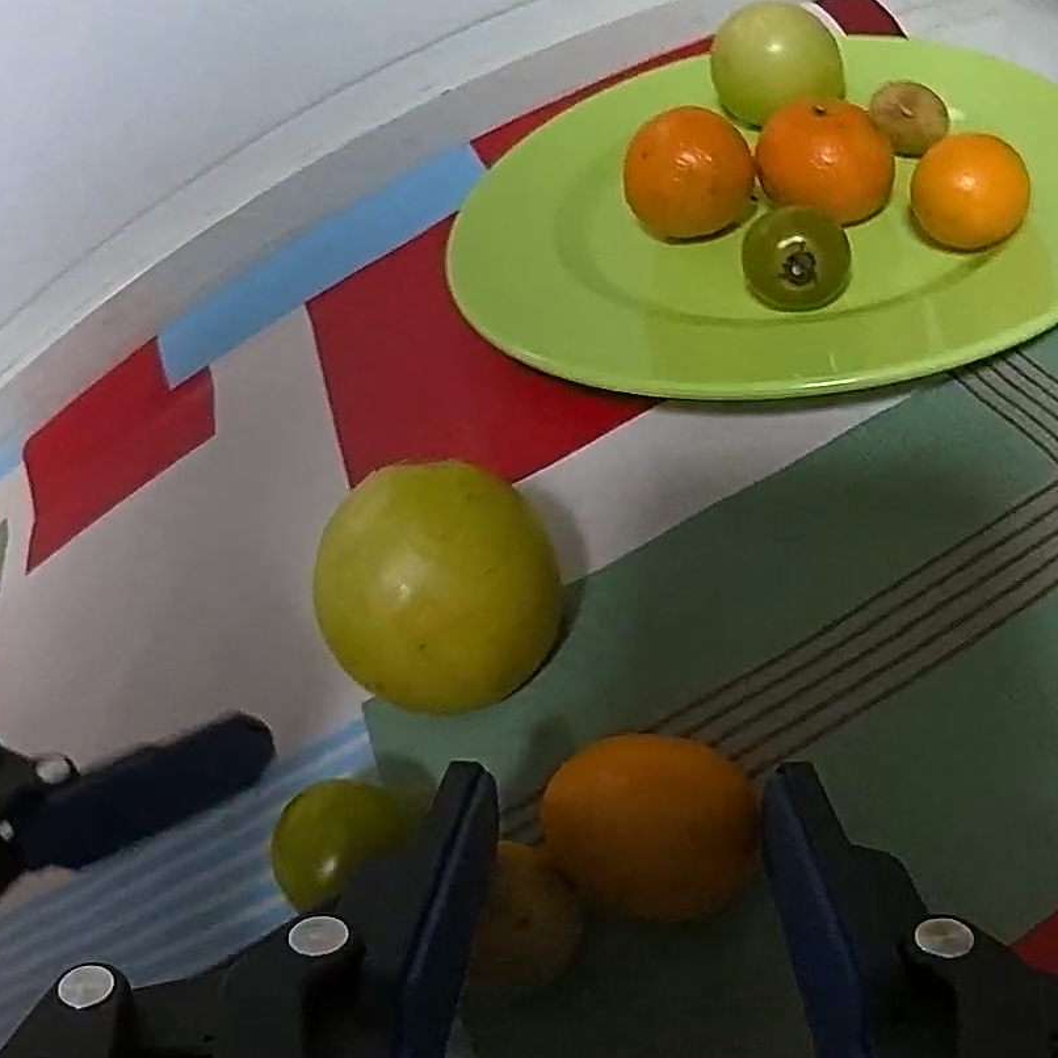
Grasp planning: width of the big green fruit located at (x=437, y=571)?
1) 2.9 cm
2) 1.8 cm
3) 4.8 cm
3
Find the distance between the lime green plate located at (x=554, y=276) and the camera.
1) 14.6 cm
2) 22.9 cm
2
